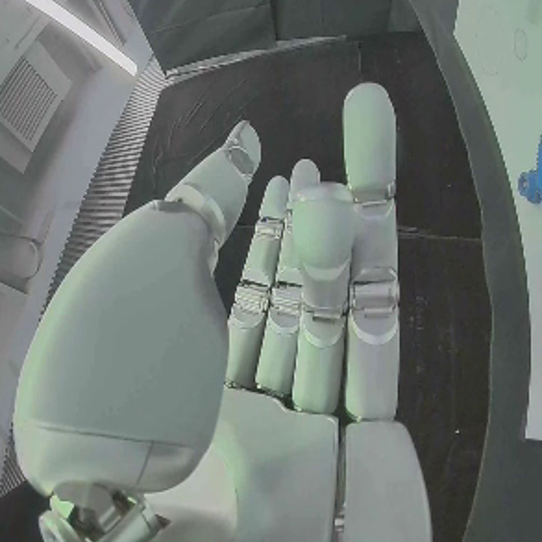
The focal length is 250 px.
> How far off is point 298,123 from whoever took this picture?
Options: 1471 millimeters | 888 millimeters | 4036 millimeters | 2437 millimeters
888 millimeters
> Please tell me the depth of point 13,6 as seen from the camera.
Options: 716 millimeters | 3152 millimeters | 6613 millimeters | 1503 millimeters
716 millimeters
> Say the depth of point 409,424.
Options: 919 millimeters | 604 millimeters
604 millimeters
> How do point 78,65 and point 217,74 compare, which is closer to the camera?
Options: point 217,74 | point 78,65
point 217,74
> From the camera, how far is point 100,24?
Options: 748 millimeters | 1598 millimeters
1598 millimeters
